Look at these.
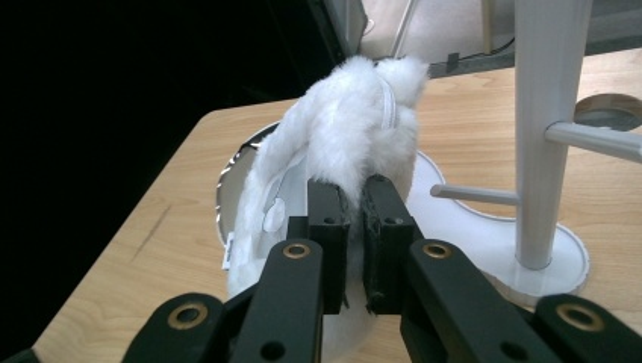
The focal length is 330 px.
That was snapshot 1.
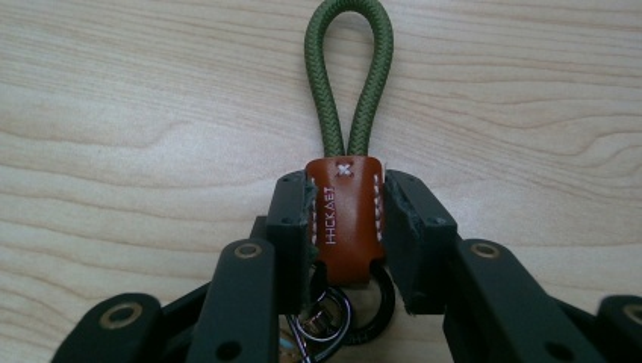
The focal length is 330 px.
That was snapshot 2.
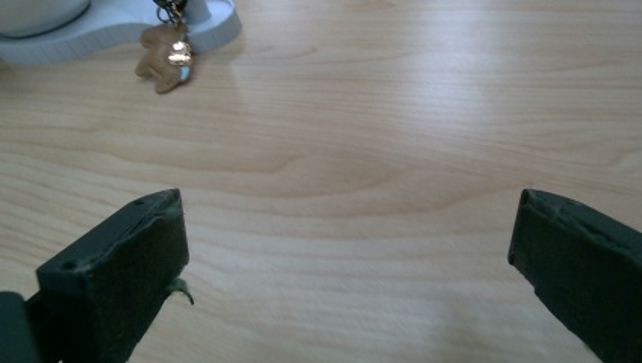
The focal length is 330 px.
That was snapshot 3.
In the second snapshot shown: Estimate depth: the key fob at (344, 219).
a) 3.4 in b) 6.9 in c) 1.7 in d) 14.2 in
a)
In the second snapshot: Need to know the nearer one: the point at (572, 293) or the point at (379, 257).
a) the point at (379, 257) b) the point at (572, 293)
a)
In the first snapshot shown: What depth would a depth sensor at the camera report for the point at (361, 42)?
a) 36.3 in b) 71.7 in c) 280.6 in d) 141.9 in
b)
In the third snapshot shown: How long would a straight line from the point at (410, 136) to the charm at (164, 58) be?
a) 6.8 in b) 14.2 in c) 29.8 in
a)
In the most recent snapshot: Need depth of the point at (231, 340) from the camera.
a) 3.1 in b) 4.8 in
b)
